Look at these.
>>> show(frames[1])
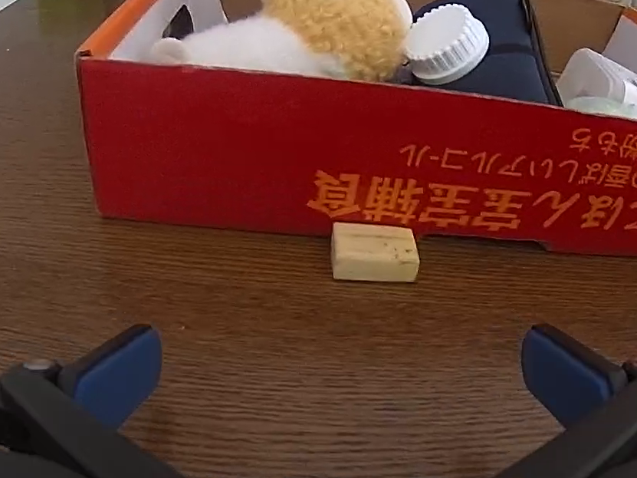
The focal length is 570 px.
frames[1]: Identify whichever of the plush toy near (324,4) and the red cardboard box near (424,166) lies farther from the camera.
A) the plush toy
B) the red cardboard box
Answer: A
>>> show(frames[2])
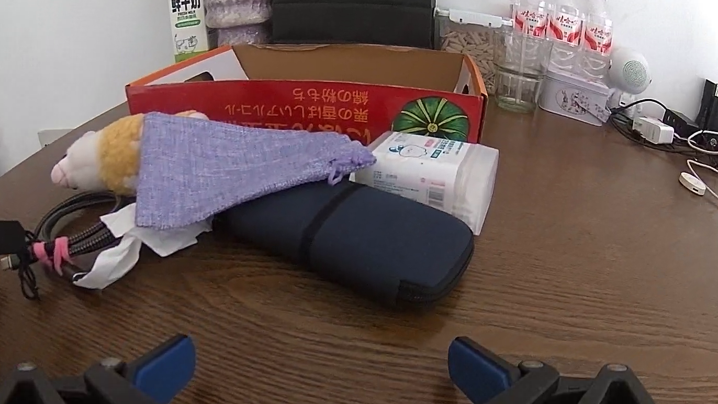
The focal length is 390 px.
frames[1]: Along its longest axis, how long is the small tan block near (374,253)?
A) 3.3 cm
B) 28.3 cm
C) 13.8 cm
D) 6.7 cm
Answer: A
